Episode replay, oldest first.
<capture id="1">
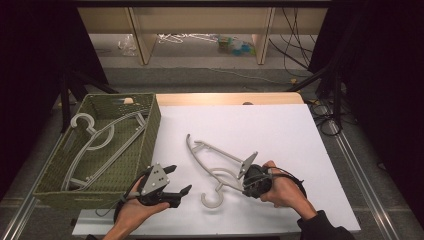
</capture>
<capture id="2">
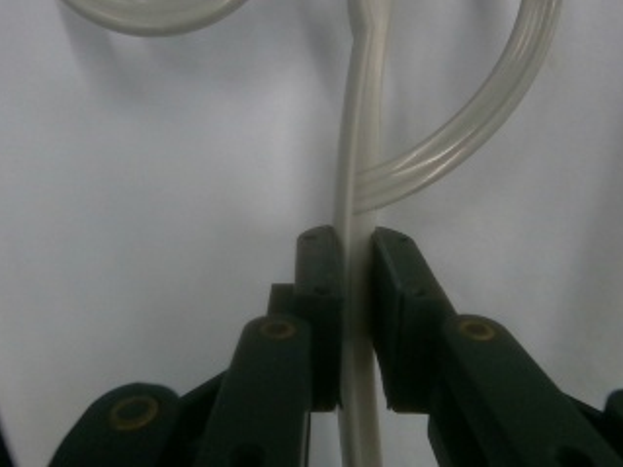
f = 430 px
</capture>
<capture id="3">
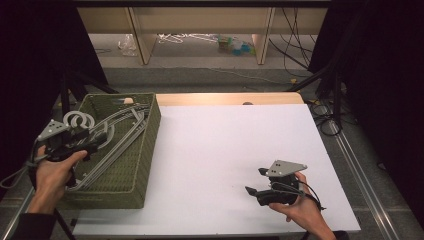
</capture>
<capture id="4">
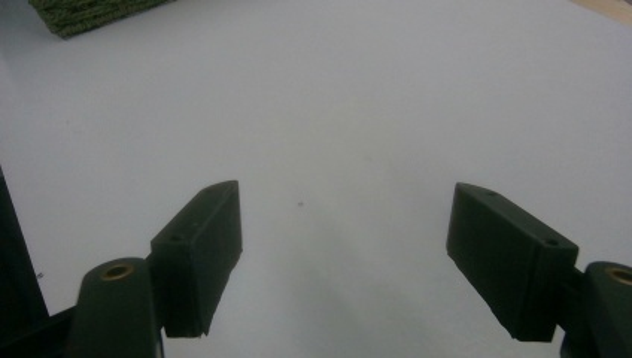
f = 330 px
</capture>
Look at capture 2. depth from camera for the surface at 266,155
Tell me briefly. The depth of the surface at 266,155 is 13 centimeters.
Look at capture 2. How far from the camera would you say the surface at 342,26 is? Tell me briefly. The surface at 342,26 sits 13 centimeters from the camera.
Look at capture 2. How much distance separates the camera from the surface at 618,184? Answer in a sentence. Along the camera's viewing axis, the surface at 618,184 is 13 centimeters out.
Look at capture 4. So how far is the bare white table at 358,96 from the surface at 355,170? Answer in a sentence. The vector from the bare white table at 358,96 to the surface at 355,170 has a length of 7 centimeters.
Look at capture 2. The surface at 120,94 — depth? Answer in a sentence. Measured from the camera, the surface at 120,94 is 13 centimeters away.
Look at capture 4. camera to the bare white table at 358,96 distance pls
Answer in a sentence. The distance between the camera and the bare white table at 358,96 comes out to 26 centimeters.
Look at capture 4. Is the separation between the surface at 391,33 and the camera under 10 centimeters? nope
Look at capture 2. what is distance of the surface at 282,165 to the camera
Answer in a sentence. Looking through the camera, the surface at 282,165 is about 13 centimeters away.
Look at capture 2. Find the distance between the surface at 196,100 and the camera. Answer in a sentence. Measured from the camera, the surface at 196,100 is 13 centimeters away.
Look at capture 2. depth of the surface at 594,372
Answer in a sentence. The distance from the camera to the surface at 594,372 is 13 centimeters.
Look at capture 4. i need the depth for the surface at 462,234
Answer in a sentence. The estimated depth of the surface at 462,234 from the camera is 9 centimeters.
